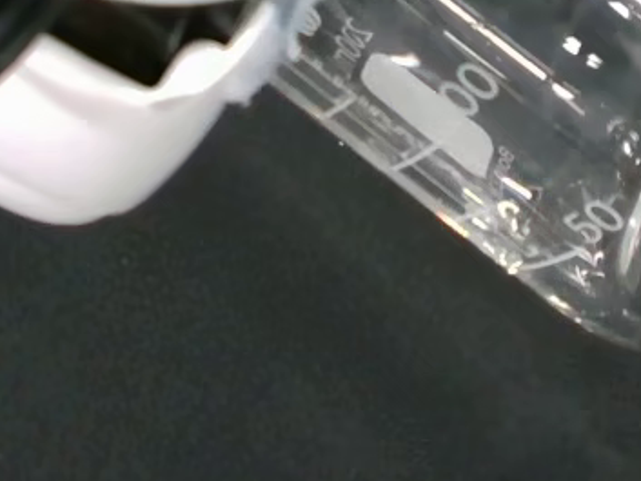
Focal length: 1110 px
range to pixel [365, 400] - 0.25 metres
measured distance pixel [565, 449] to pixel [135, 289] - 0.11 metres
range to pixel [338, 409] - 0.25 metres
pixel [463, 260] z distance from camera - 0.26 metres
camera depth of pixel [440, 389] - 0.26 metres
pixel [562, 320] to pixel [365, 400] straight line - 0.05 metres
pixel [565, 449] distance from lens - 0.26 metres
